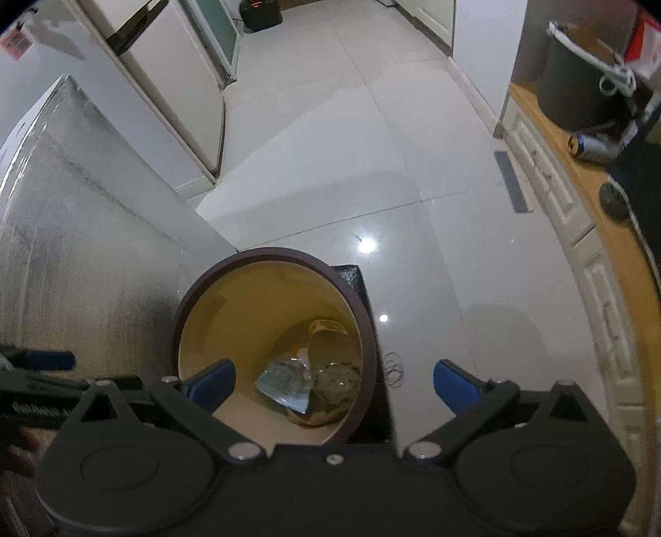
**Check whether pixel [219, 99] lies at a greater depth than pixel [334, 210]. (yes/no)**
Yes

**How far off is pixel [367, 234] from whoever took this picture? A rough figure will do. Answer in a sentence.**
The distance between the lens and pixel [367, 234] is 895 mm.

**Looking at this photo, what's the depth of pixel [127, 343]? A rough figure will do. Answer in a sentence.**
The estimated depth of pixel [127, 343] from the camera is 370 mm.

